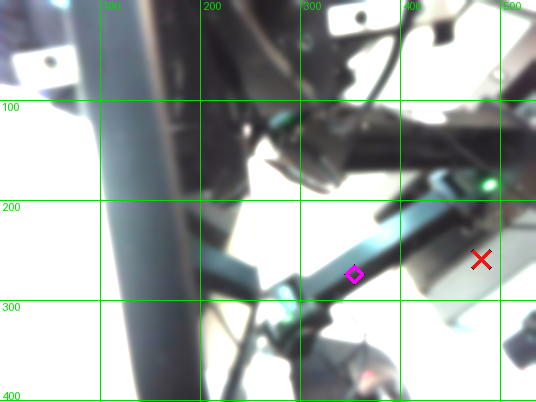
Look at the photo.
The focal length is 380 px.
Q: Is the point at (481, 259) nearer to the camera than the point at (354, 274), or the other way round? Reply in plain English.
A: The point at (354, 274), I think.
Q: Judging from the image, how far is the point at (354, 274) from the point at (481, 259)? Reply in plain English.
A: Looks like 375.6cm.
